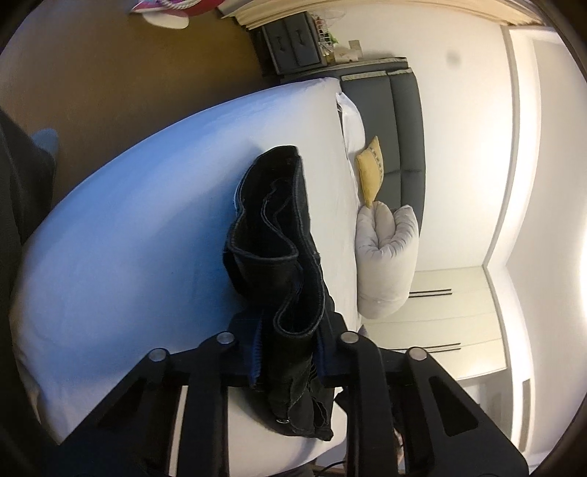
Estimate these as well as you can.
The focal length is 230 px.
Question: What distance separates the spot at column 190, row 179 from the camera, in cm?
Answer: 13.9 centimetres, roughly.

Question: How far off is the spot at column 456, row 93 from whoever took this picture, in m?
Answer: Approximately 1.228 metres.

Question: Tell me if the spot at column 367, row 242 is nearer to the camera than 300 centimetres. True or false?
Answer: true

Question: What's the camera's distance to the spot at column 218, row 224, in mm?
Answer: The spot at column 218, row 224 sits about 166 millimetres away.

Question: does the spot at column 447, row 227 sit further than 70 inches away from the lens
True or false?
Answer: true

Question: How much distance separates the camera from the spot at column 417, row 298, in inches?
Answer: Depth: 101.9 inches.

